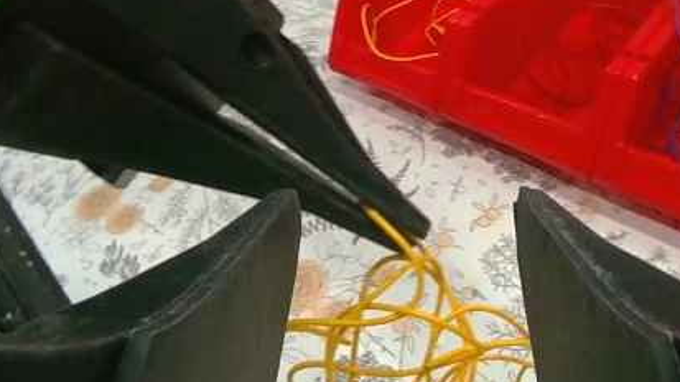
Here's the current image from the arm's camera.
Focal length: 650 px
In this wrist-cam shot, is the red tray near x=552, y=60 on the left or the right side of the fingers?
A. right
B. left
A. right
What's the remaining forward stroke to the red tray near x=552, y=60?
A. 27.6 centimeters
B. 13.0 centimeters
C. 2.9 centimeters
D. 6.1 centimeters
A. 27.6 centimeters
